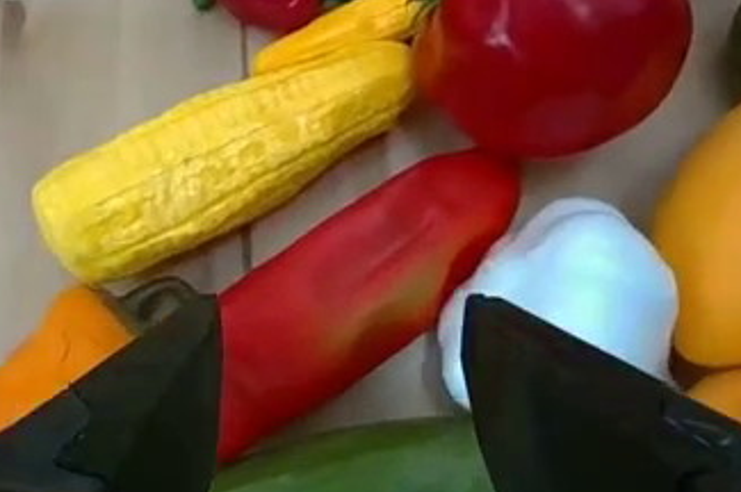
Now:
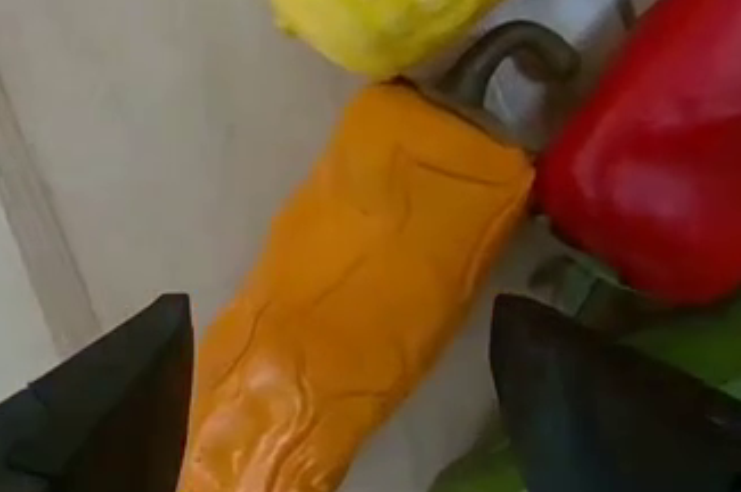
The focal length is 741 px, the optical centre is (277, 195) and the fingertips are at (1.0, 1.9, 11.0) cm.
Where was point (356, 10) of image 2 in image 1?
[70, 239]
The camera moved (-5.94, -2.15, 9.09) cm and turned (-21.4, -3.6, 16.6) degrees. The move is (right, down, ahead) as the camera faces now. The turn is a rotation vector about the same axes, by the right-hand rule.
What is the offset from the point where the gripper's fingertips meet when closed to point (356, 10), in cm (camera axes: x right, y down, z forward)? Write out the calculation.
Same point in image 1: (70, 239)
Lens distortion: small
Corrected for the turn = (70, 239) rotated by (21.4, 3.6, -16.6) degrees = (94, 13)
Parallax in x = 94 − 356 = -262 px
Pixels from centre = 94 − 277 = -183 px
Depth = (focal length × move right − pixels from centre × move ahead) / parallax = (741 × (-5.94) − (-183) × 9.09) / (-262) = (-4401.54 − (-1663.47)) / (-262) = -2738.07 / (-262) = 10.5 cm
Right of the camera = (x − centre x) × depth / focal length = (356 − 277) × 10.5 / 741 = 1.1 cm
Down from the camera = (y − centre y) × depth / focal length = (10 − 195) × 10.5 / 741 = -2.6 cm
From the fingertips = (right, down, depth) − fingertips = (1.1, -2.6, 10.5) − (1.0, 1.9, 11.0) = (0.1, -4.5, -0.5) cm
Between the fingers? no
